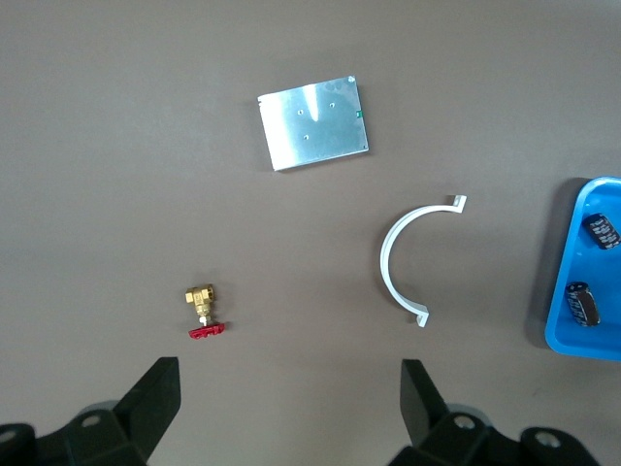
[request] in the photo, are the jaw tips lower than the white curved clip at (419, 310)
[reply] Yes.
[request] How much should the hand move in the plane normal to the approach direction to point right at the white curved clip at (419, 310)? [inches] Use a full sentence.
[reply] The alignment correction needed for the white curved clip at (419, 310) in the gripper's own frame is 6.5 inches right and 3.1 inches down.
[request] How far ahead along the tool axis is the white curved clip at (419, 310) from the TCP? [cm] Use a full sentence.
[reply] The gripper's remaining advance to be level with the white curved clip at (419, 310) is 38.0 centimeters.
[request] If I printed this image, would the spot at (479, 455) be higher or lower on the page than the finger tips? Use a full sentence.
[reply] The spot at (479, 455) is lower in the image.
